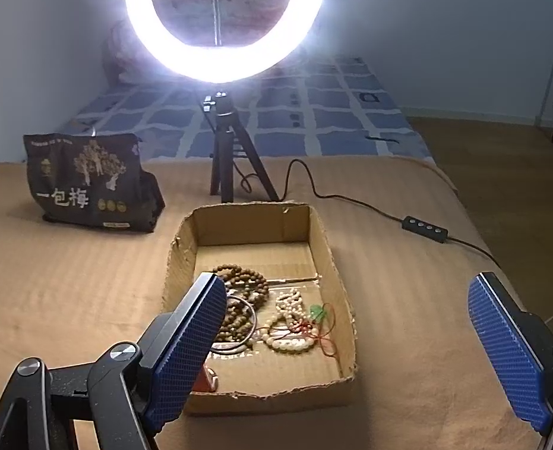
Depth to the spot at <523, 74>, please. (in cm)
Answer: 152.4 cm or so.
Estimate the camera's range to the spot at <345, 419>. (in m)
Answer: Roughly 0.304 m.
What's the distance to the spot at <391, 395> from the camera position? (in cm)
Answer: It's 31.8 cm away.
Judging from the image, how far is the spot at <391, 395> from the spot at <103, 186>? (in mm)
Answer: They're about 460 mm apart.
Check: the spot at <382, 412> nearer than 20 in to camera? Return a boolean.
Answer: True
